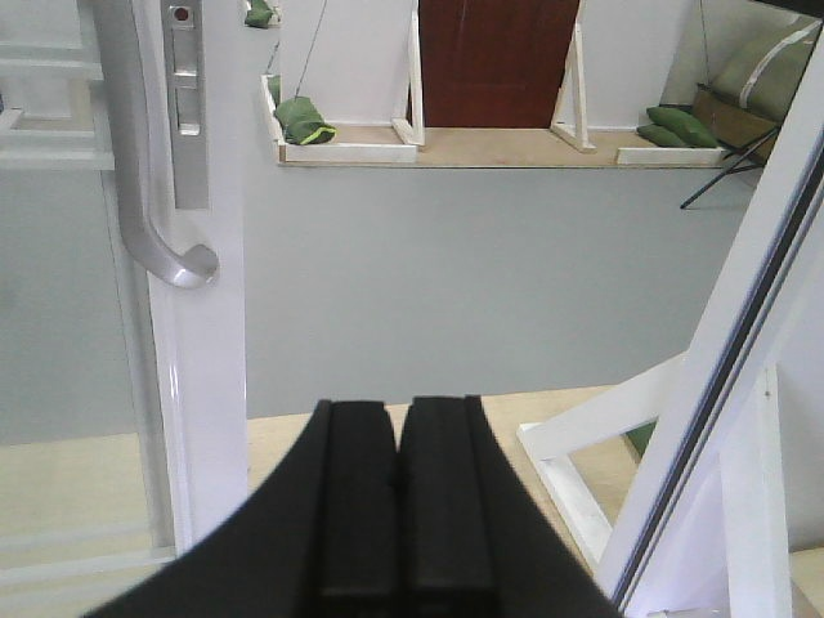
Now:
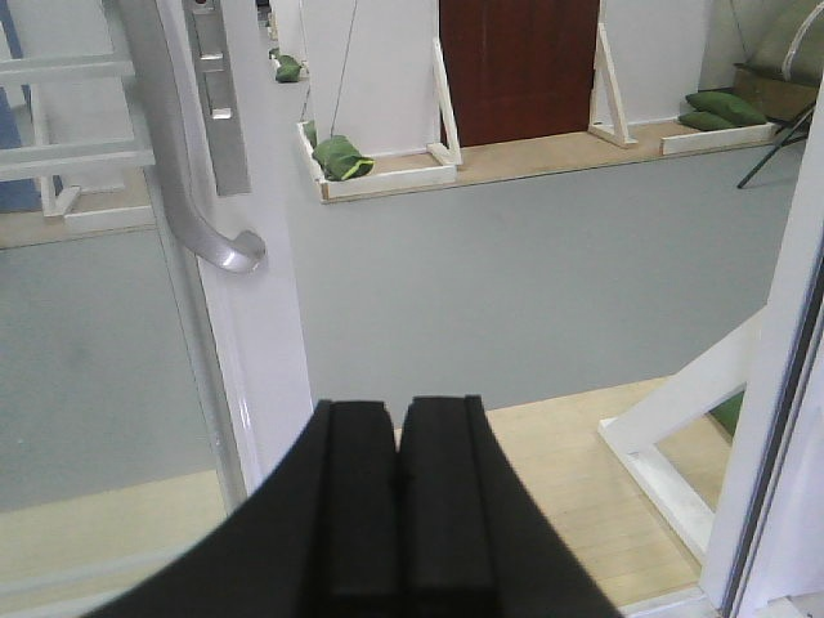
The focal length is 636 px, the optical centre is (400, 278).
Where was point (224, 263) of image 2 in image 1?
[174, 279]
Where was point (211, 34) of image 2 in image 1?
[188, 50]
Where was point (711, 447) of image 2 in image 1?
[619, 461]
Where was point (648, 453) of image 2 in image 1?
[560, 462]
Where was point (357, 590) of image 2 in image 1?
on the gripper
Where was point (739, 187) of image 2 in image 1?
[682, 207]
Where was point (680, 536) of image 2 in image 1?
[578, 543]
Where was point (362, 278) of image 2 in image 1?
[310, 251]
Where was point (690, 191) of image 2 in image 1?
[637, 204]
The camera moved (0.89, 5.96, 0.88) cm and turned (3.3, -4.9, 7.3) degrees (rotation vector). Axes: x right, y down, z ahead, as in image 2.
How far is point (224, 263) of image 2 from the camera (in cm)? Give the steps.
In image 1: (174, 279)
Lens distortion: small
With the camera's turn undone = (174, 279) rotated by (-3.3, 4.9, -7.3) degrees = (237, 340)
Shift in y = 340 − 263 = 77 px
Pixels from centre = 340 − 278 = 62 px
Depth = (focal length × move down − pixels from centre × move ahead) ÷ shift = (636 × 5.96 − 62 × 0.88) ÷ 77 = (3790.56 − 54.56) ÷ 77 = 3736 ÷ 77 = 48.5 cm
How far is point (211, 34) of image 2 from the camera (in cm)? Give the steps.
In image 1: (188, 50)
Lens distortion: small
With the camera's turn undone = (188, 50) rotated by (-3.3, 4.9, -7.3) degrees = (226, 120)
Shift in y = 120 − 34 = 86 px
Pixels from centre = 120 − 278 = -158 px
Depth = (focal length × move down − pixels from centre × move ahead) ÷ shift = (636 × 5.96 − (-158) × 0.88) ÷ 86 = (3790.56 − (-139.04)) ÷ 86 = 3929.6 ÷ 86 = 45.7 cm
